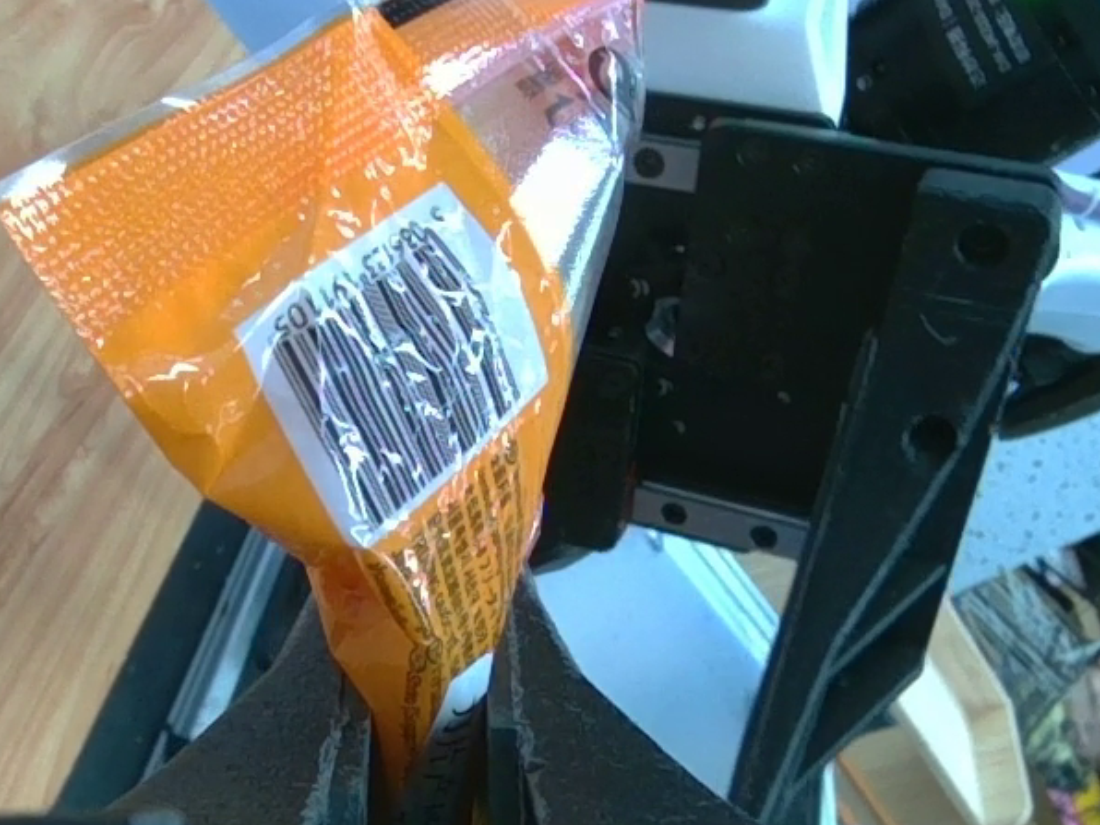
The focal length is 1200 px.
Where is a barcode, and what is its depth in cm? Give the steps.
Pixel: (401, 364)
Opposite edges: (327, 263), (471, 455)
Size in the image = √((471 - 327)² + (455 - 263)²) = 240 px
Real size ≈ 1.9 cm
Depth = focal length × real size / size in the image = 1200 × 1.9 / 240 = 9.5 cm
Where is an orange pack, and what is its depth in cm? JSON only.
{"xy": [312, 248], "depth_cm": 8.6}
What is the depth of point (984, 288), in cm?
19.1
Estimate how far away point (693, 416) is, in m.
0.249
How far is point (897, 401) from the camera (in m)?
0.195
